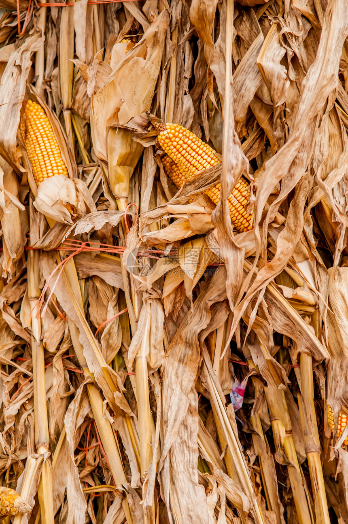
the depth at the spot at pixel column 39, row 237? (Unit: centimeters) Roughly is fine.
Approximately 73 centimeters
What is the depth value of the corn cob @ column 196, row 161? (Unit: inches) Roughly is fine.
Approximately 25 inches
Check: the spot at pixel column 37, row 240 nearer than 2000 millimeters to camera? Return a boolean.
True
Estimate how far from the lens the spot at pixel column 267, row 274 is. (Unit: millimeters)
Approximately 603 millimeters
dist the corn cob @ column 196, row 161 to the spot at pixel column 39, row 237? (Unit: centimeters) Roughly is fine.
Approximately 27 centimeters
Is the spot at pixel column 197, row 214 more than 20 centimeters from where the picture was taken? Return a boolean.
True
